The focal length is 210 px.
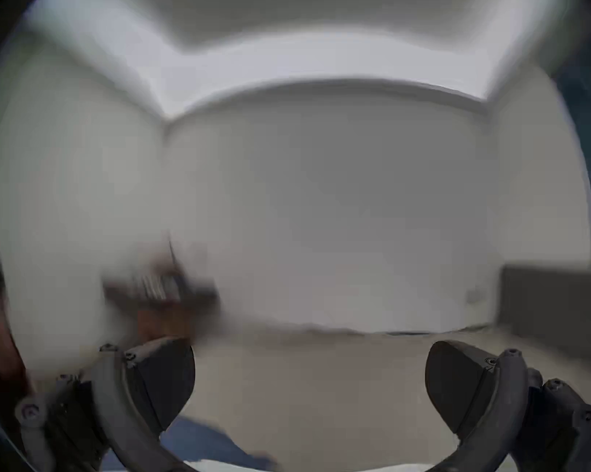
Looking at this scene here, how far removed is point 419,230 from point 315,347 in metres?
1.046

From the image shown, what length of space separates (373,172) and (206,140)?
156.9cm

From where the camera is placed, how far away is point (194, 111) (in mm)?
1844

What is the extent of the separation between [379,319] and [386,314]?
2.33 inches

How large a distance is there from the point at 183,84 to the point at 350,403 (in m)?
2.596

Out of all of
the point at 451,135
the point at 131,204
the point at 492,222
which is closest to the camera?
the point at 492,222

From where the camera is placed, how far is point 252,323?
1.494 m

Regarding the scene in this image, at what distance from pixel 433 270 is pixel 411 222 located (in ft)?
1.210

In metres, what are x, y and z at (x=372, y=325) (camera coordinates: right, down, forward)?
(0.518, 0.618, 1.262)

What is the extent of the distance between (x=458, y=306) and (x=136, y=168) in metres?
3.070

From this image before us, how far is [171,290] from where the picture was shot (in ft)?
4.984

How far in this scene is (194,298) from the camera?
5.413 ft

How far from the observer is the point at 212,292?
5.292 ft

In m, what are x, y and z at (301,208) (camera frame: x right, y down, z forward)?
(0.045, -0.199, 1.479)

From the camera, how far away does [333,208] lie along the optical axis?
1420 millimetres

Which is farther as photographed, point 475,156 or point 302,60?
point 302,60

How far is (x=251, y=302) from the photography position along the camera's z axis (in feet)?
4.957

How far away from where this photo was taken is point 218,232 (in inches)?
64.74

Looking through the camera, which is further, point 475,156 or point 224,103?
point 224,103

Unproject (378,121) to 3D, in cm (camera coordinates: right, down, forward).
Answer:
(63.9, -91.7, 139.5)

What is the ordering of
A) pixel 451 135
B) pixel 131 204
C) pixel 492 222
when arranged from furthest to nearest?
pixel 131 204 > pixel 451 135 > pixel 492 222

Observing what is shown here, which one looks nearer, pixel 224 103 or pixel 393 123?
pixel 393 123

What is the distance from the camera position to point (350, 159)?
4.663ft
